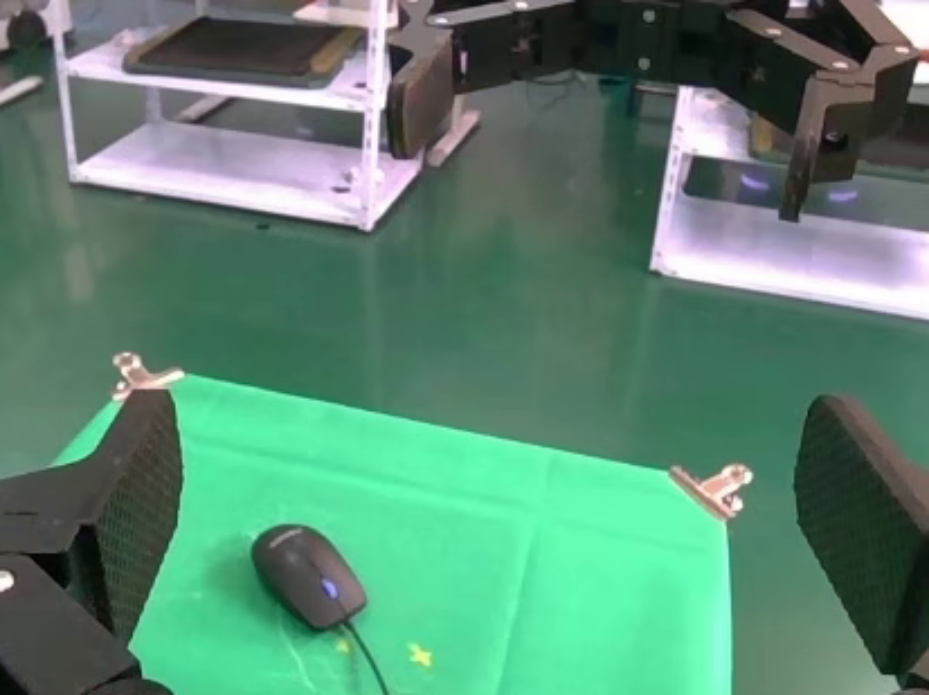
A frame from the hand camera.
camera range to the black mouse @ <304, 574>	754 millimeters
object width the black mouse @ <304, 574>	58 millimeters
